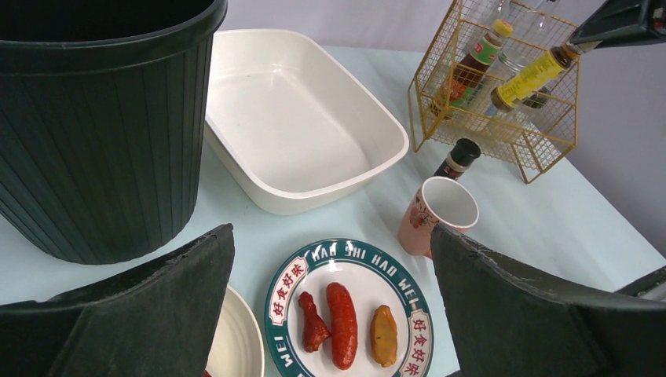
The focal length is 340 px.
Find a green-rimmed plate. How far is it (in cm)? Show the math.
Location: (348, 262)
Edge pixels: (265, 307), (427, 307)
Apparent span = 427 - 265 = 162 px
True span ≈ 19.8 cm
Distance = focal length · true span / apparent span = 340 · 19.8 / 162 = 41.6 cm
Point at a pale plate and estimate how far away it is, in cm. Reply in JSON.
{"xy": [236, 349], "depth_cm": 34.0}
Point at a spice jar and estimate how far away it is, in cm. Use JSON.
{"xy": [466, 152], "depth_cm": 51.5}
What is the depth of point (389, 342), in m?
0.376
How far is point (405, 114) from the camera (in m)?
0.716
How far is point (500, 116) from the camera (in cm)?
65.8
